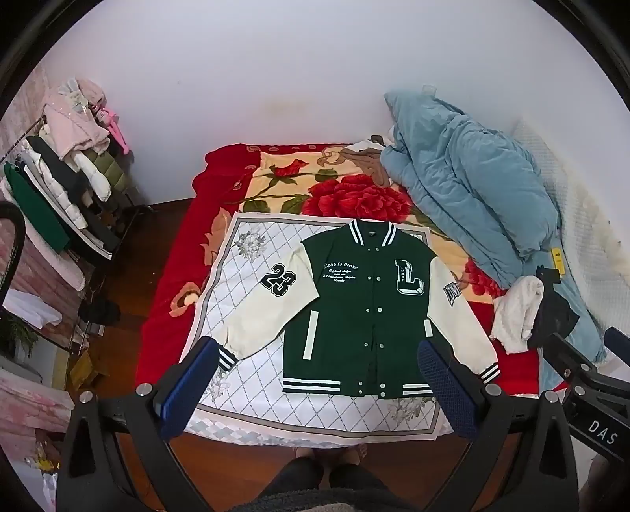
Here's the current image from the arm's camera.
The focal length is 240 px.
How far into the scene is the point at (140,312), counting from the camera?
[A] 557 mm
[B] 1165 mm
B
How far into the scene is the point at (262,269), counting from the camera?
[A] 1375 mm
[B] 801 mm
B
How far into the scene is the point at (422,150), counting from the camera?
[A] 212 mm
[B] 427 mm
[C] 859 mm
C
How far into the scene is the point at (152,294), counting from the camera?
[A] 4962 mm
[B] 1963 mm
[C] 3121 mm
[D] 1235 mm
D
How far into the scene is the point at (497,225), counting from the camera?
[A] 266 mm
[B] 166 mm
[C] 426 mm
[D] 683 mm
D
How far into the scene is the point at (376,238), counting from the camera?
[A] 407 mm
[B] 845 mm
B
